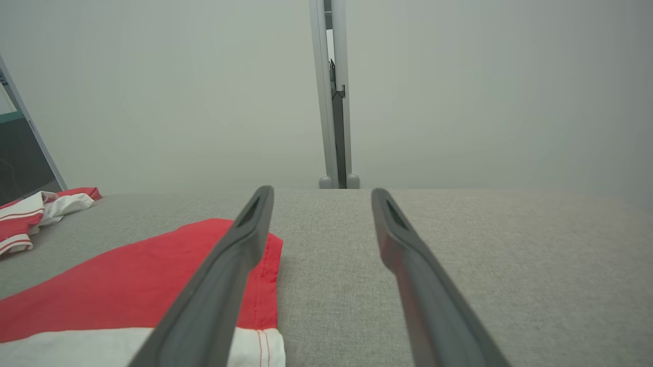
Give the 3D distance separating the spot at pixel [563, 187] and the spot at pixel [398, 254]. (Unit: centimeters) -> Around 90.7 cm.
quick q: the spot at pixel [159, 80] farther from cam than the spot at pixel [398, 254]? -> Yes.
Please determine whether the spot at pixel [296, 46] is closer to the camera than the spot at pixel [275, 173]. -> Yes.
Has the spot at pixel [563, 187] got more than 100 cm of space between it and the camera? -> No.
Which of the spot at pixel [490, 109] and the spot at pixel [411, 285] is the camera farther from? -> The spot at pixel [490, 109].
